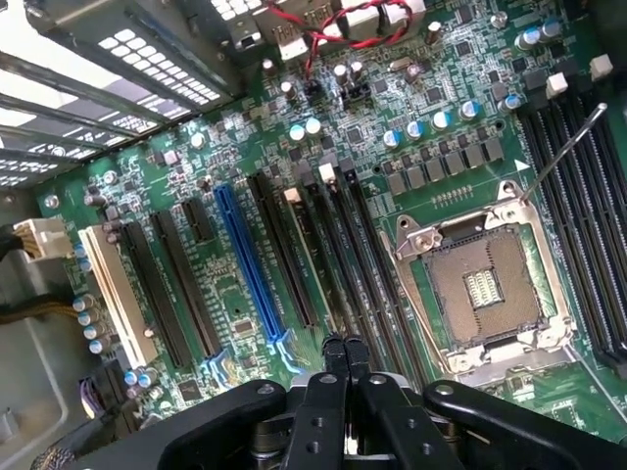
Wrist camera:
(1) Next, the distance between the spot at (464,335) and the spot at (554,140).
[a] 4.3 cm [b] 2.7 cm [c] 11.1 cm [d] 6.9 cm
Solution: c
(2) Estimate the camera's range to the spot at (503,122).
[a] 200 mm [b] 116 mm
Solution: a
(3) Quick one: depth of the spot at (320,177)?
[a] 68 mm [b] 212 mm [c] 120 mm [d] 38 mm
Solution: b
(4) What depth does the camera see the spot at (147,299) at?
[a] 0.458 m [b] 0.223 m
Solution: b
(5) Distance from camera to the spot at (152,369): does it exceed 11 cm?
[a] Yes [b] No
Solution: a
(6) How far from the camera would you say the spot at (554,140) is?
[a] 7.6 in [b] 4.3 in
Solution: a
